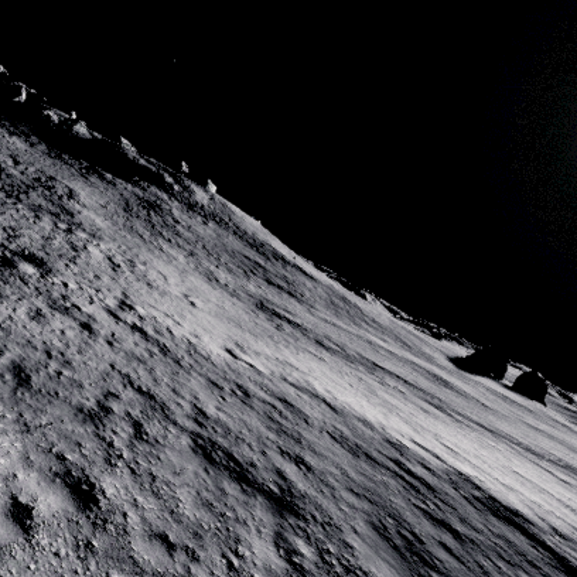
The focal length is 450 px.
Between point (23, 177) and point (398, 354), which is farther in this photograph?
point (398, 354)

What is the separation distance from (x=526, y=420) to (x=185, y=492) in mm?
50893

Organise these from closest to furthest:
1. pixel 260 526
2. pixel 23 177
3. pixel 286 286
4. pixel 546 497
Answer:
1. pixel 260 526
2. pixel 546 497
3. pixel 23 177
4. pixel 286 286

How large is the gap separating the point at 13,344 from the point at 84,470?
4281 millimetres

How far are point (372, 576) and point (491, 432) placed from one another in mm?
25256

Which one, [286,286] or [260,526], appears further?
[286,286]

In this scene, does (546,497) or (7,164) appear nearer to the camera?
(546,497)

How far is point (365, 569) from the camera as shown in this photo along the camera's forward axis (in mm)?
8282

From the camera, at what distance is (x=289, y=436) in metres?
12.3

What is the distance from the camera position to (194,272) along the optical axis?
3571cm

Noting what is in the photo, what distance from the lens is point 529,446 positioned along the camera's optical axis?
106 feet

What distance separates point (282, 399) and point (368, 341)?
3329 centimetres

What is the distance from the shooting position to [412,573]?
897 cm

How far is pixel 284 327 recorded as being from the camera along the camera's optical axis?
32395 millimetres

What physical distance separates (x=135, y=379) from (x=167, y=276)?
18.8 metres

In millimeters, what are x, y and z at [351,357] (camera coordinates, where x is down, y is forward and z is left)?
(5067, 33730, -4410)

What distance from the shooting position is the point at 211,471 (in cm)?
867

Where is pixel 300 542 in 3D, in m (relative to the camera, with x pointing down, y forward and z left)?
(4.52, 8.03, -0.18)

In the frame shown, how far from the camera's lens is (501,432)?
32710 millimetres

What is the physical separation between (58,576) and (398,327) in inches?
3010

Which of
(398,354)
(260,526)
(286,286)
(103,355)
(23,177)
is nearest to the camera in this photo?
(260,526)

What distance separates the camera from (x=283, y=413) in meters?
13.9

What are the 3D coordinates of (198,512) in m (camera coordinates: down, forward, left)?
(3.73, 7.31, 1.51)
